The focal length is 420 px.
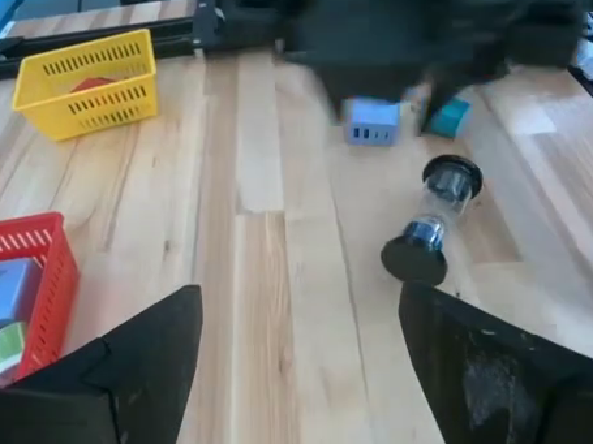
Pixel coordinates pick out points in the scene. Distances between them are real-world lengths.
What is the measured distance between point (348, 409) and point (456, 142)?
10.71 inches

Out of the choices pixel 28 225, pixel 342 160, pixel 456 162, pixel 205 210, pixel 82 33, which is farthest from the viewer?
pixel 82 33

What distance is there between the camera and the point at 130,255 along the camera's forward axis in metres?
0.35

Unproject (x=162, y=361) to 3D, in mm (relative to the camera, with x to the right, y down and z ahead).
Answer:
(-24, 25, 73)

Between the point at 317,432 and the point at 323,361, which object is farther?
the point at 323,361

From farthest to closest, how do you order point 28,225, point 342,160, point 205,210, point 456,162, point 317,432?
1. point 342,160
2. point 205,210
3. point 456,162
4. point 28,225
5. point 317,432

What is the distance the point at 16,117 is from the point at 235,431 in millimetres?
473

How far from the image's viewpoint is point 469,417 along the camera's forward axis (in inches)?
3.10

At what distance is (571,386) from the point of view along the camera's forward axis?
0.195ft

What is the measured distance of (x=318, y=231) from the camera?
0.36 metres

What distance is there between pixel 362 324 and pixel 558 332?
0.13 m

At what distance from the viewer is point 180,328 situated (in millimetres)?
83

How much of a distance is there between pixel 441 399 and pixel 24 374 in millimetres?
248

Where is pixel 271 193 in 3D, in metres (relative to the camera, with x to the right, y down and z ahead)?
(-0.023, -0.026, 0.387)

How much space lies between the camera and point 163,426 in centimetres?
7.5

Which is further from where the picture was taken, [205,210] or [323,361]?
[205,210]

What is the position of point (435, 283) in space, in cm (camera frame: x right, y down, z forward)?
(9.8, 4.3, 30.5)

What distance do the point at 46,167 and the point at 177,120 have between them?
0.493ft

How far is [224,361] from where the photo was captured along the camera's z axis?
288 millimetres

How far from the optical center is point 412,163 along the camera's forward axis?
39.9 cm

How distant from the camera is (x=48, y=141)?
0.46m

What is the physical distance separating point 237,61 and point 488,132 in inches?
12.23

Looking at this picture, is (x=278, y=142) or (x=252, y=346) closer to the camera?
(x=252, y=346)
